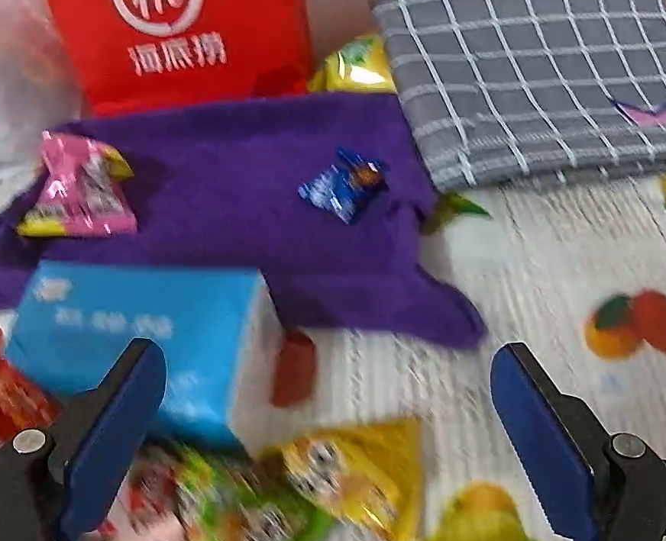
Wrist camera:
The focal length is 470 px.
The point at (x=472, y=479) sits 219 mm from the camera.
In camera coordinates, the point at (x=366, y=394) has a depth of 258 mm.
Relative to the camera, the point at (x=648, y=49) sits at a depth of 364 mm.
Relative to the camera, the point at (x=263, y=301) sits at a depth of 249 mm.
